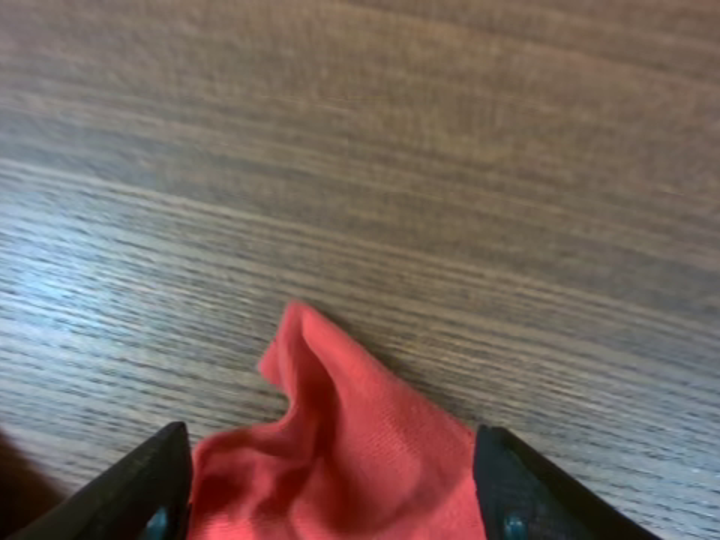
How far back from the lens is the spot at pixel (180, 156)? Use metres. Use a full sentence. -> Measured from the camera, the spot at pixel (180, 156) is 0.132 m away.
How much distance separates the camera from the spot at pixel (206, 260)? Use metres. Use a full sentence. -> Relative to the camera, the spot at pixel (206, 260) sits at a depth of 0.128 m.
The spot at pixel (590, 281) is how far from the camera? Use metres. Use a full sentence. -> Along the camera's viewing axis, the spot at pixel (590, 281) is 0.128 m out.
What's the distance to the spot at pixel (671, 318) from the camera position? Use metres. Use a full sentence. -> From the lens, the spot at pixel (671, 318) is about 0.127 m away.
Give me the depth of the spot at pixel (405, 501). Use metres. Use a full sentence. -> The distance between the lens and the spot at pixel (405, 501) is 0.117 m.
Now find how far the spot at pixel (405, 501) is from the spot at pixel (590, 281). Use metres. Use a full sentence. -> Measured point to point, the spot at pixel (590, 281) and the spot at pixel (405, 501) are 0.073 m apart.
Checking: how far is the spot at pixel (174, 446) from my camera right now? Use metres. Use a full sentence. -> The depth of the spot at pixel (174, 446) is 0.083 m.
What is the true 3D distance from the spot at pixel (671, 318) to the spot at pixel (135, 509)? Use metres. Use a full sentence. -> A string stretched from the spot at pixel (671, 318) to the spot at pixel (135, 509) would measure 0.128 m.
